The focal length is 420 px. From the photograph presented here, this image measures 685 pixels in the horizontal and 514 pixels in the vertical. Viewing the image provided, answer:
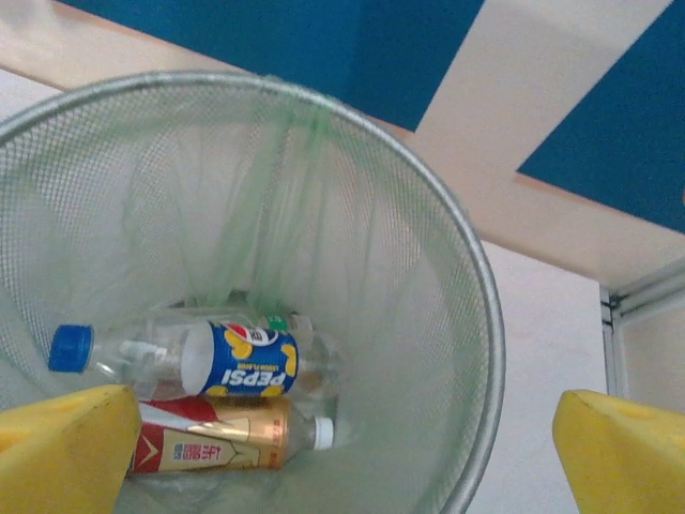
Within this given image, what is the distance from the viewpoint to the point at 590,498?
82 mm

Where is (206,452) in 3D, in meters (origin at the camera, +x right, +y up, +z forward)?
(-0.109, -0.159, 0.340)

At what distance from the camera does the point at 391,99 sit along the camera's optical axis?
1.440 ft

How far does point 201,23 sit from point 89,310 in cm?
30.0

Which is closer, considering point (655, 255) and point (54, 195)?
point (54, 195)

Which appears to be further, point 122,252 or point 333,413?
point 333,413

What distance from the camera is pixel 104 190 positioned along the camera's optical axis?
249 millimetres

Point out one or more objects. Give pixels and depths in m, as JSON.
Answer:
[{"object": "bin", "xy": [365, 246], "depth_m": 0.300}]

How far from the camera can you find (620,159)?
43.0 cm

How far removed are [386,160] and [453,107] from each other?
218 millimetres

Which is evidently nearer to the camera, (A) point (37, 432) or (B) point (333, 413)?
(A) point (37, 432)

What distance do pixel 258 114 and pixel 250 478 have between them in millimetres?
294

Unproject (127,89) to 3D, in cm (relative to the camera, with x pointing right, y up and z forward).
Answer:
(-11.3, 8.9, 22.1)

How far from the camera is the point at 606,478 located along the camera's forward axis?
7.7cm

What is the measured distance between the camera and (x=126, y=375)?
285 millimetres

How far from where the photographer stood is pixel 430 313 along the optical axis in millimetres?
252

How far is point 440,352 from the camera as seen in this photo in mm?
233

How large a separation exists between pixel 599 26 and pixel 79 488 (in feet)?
1.40
